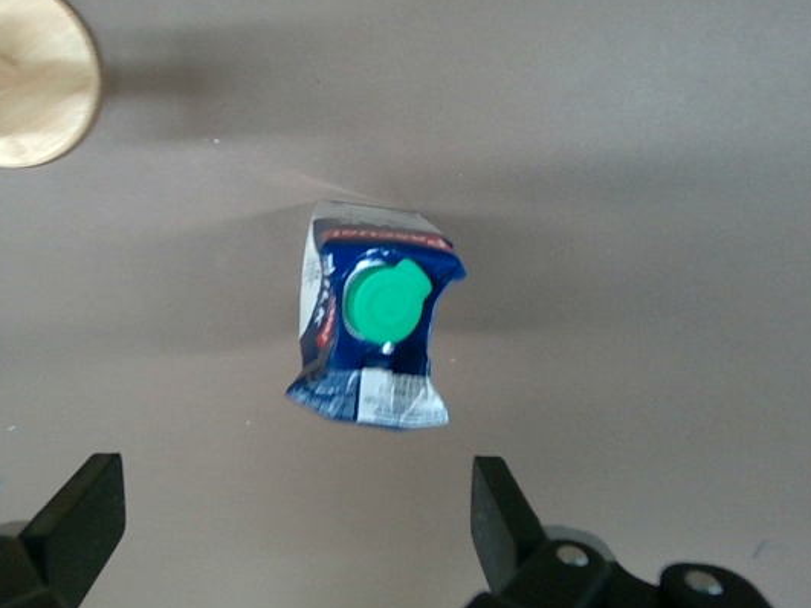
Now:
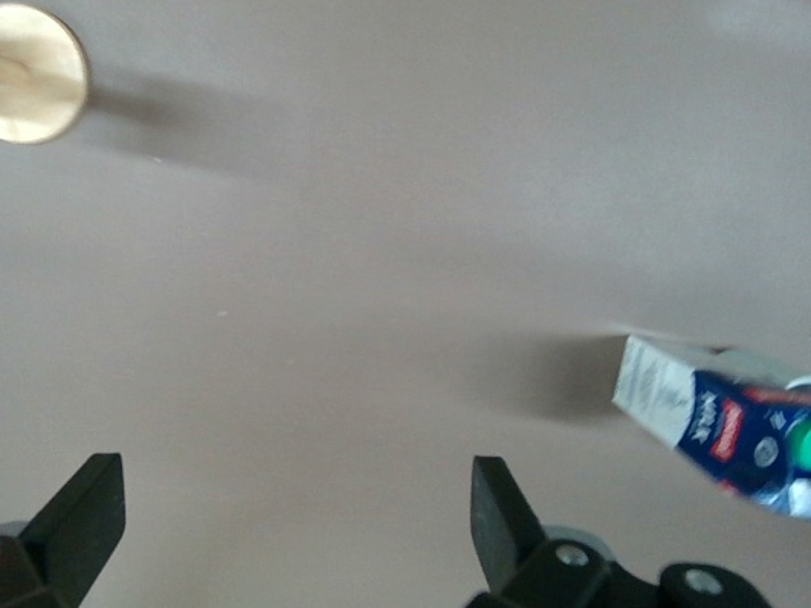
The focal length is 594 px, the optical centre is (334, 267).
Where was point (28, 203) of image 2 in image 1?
[63, 242]
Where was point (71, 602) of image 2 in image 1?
on the gripper
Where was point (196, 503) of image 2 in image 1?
[368, 561]
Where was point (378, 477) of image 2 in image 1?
[591, 476]
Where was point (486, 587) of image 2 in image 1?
on the gripper
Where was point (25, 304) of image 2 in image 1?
[94, 371]
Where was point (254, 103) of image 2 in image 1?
[326, 29]
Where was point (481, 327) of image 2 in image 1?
[691, 253]
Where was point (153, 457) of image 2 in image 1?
[302, 519]
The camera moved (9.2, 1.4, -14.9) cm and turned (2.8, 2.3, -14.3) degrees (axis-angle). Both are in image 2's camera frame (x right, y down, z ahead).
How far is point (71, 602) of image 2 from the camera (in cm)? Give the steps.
Same point in image 1: it moves with the camera, so can't triangulate
Depth by eye ≈ 12.1 cm
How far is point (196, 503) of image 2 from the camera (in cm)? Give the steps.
Same point in image 1: (368, 561)
Lens distortion: small
Without the rotation = (368, 561) rotated by (-2.8, -2.3, 14.3) degrees = (266, 594)
Shift in y = 594 - 503 = 91 px
Pixels from centre = 594 - 267 = 327 px
Depth = (focal length × move down - pixels from centre × move ahead) / shift = (594 × 1.4 - 327 × (-14.9)) / 91 = (831.6 - (-4872.3)) / 91 = 5703.9 / 91 = 62.7 cm
